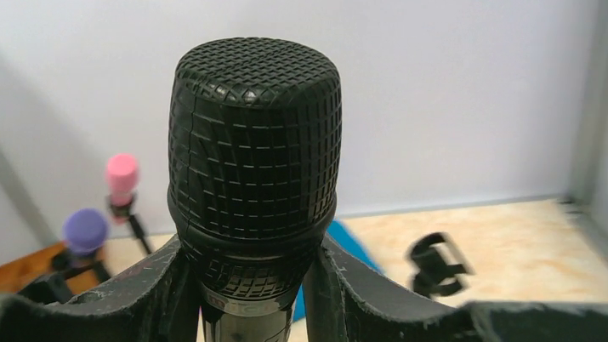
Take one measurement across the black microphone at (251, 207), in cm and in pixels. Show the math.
Real size ≈ 4.4 cm
Opposite edges: (168, 205), (334, 209)
Apparent size = sqrt((334 - 168)^2 + (209 - 205)^2) = 166 px
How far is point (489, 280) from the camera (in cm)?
53.5
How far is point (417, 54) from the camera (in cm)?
61.0
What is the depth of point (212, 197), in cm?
8.5
